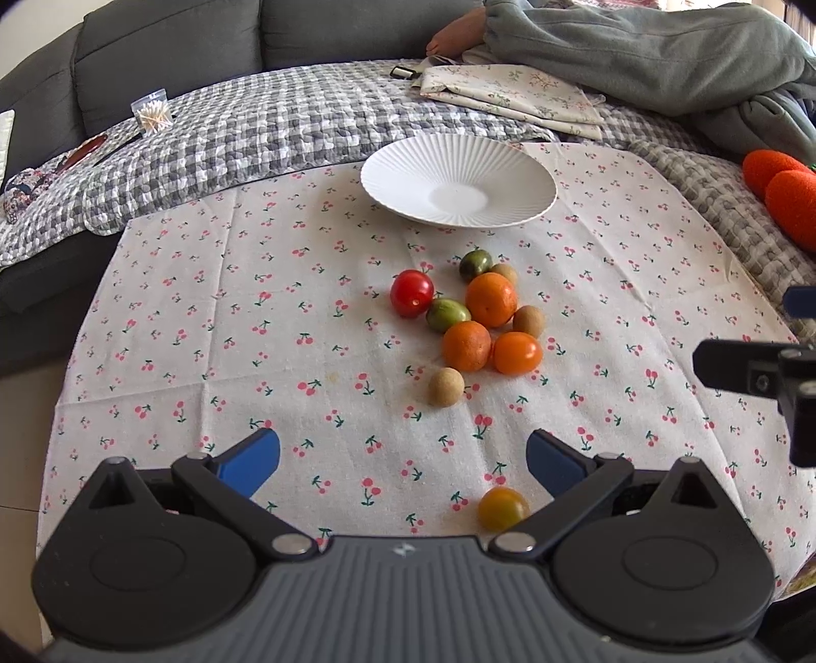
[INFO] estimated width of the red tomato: 34 millimeters
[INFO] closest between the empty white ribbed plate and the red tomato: the red tomato
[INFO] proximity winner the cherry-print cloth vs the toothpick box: the cherry-print cloth
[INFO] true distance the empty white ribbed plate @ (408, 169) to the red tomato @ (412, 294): 212 millimeters
